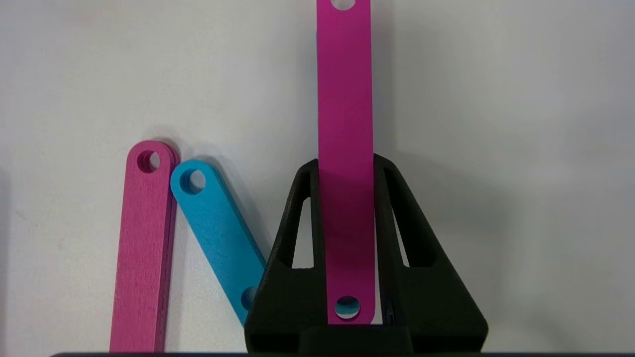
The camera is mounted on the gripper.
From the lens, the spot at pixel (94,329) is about 131 mm away.
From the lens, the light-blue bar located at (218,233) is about 122 mm away.
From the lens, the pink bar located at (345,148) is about 112 mm away.
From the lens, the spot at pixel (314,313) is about 72 mm away.
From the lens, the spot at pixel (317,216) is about 100 mm away.
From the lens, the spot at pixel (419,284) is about 77 mm away.
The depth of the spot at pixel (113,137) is 132 mm.
